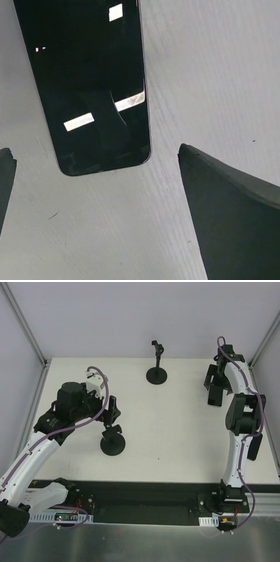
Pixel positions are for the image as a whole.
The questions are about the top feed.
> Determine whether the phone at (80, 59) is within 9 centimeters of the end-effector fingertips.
Yes
